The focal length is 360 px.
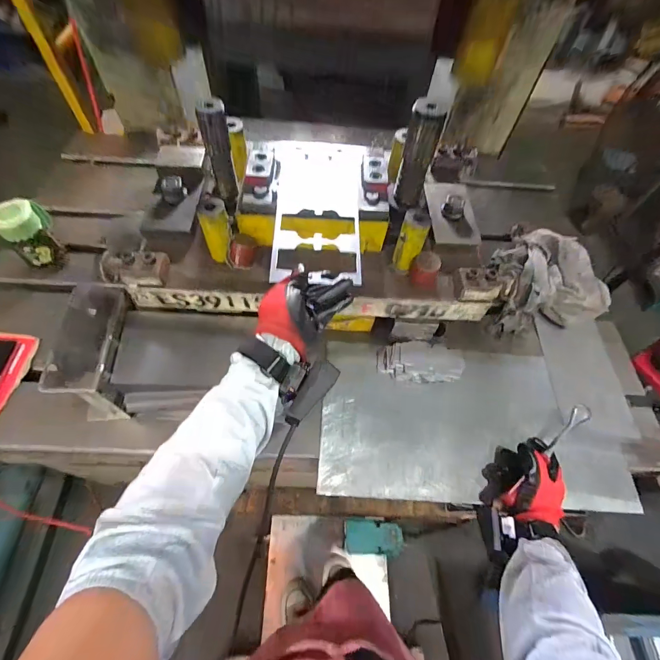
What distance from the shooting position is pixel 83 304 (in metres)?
0.538

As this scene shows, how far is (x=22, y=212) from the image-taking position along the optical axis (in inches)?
24.80

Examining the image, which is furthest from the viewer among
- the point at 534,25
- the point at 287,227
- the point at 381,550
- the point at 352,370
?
the point at 381,550

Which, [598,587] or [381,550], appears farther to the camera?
[598,587]

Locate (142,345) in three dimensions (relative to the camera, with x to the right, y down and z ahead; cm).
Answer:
(-28.8, 2.4, 55.2)

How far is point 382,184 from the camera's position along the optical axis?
56.7 centimetres

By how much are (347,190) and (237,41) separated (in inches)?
63.93

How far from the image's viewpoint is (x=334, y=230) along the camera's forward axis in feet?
1.684

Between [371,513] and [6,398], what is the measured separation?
1049mm

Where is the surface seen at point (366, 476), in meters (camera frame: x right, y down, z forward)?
(0.056, 0.226, 0.552)

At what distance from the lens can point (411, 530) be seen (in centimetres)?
129.1

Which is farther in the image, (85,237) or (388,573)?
(388,573)

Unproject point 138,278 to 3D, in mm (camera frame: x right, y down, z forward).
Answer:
(-287, -77, 536)

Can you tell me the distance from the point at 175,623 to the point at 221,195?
0.555 m

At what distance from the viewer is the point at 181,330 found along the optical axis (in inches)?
23.92

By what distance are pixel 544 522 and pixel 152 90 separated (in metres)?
1.160

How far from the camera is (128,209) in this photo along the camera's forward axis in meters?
0.834

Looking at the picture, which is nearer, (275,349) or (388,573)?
(275,349)

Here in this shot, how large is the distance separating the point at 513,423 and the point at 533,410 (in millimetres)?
45

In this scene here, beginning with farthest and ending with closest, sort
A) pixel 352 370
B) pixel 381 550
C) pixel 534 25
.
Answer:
pixel 381 550 > pixel 534 25 > pixel 352 370

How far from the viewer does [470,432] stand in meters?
0.610

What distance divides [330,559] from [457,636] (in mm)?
505

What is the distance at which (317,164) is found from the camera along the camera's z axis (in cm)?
58.3
